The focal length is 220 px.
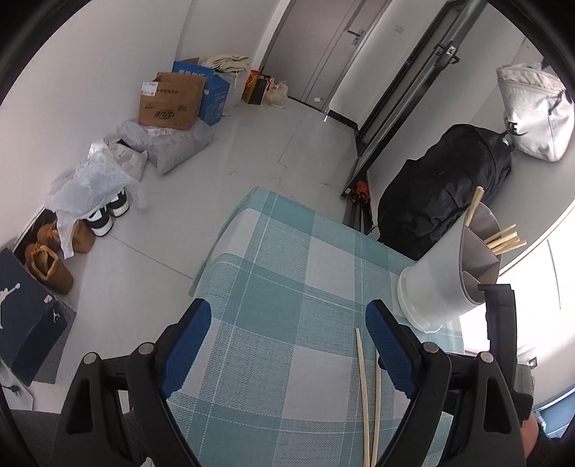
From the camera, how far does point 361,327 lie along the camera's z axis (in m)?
0.24

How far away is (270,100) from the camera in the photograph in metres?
1.57

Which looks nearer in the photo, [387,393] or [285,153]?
[387,393]

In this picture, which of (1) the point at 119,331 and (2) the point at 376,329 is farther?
(1) the point at 119,331

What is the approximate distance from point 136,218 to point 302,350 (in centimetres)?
71.0

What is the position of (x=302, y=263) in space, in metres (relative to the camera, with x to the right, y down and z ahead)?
(0.018, 0.020, 0.258)

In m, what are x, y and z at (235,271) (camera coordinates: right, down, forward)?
(-0.051, 0.026, 0.215)

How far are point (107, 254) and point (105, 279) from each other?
84mm

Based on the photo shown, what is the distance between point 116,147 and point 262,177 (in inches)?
26.79

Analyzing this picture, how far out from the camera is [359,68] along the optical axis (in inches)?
62.29

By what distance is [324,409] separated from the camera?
0.543ft

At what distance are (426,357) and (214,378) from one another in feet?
0.51

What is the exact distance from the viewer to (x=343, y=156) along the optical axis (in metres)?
1.50

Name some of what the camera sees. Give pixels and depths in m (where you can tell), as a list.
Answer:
- teal checked tablecloth (280, 287): 0.227 m
- black bag (446, 190): 0.399 m
- white bag (536, 108)
- grey-white utensil holder (446, 277): 0.211 m

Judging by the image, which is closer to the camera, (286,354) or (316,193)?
(286,354)

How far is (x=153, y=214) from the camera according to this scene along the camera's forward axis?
0.67 m

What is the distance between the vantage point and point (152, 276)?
562 mm

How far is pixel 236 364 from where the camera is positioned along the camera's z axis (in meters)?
0.16
